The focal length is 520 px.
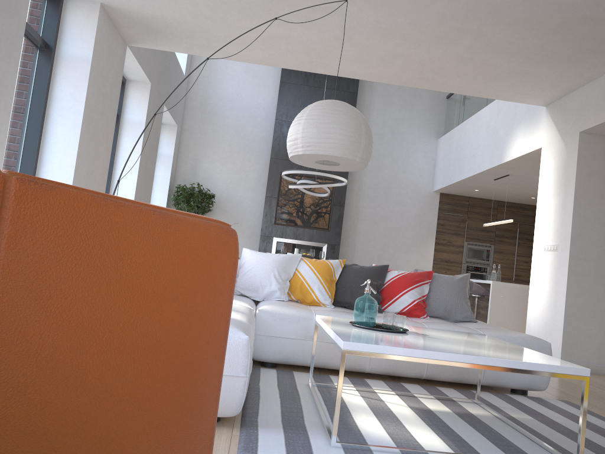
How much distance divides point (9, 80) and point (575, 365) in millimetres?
3764

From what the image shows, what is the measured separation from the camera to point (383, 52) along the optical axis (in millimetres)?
5358

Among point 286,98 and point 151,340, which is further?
point 286,98

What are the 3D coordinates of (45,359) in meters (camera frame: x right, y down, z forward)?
(-0.29, 0.15, 0.58)

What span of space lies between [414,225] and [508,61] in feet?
17.4

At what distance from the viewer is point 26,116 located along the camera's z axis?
4.80 m

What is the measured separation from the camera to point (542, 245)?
236 inches

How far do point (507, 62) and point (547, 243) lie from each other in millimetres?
2077

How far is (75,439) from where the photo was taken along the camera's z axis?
61 centimetres

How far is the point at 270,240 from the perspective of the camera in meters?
9.71

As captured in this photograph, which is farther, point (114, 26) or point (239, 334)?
point (114, 26)

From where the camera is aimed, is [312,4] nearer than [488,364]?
No

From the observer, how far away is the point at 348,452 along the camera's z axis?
6.95 ft

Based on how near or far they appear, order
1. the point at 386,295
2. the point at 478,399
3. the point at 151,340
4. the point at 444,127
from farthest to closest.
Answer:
the point at 444,127 → the point at 386,295 → the point at 478,399 → the point at 151,340

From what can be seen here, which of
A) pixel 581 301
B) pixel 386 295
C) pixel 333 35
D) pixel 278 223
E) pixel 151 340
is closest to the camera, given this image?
pixel 151 340

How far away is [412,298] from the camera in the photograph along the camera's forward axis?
14.1ft

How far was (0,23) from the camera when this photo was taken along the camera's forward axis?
333 cm

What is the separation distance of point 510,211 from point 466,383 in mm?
7223

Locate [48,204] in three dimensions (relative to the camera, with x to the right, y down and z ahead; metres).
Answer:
(-0.28, -0.02, 0.58)

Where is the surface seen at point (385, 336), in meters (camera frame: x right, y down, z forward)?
(0.41, 0.54, 2.58)

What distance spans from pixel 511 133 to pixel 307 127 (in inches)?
187

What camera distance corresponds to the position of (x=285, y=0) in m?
4.54

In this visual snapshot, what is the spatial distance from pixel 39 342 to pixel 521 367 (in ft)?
6.98
